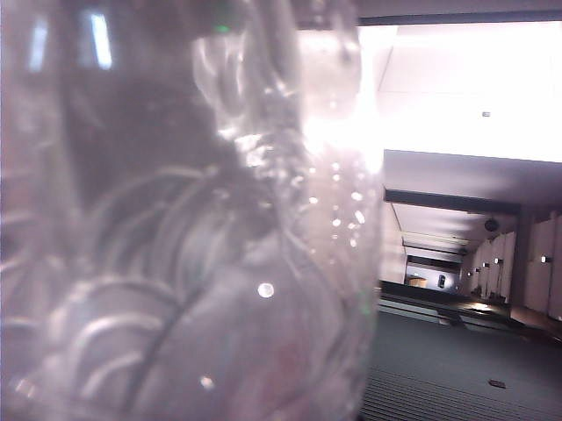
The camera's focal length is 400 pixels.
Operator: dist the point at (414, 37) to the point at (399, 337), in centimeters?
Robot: 367.3 cm
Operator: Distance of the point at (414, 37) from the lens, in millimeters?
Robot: 5038 mm
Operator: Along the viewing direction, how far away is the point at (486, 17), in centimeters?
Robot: 183.5 cm
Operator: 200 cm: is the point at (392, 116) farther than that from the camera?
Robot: yes
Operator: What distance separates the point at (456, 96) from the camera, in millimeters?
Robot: 4783 mm
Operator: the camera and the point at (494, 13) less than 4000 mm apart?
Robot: yes
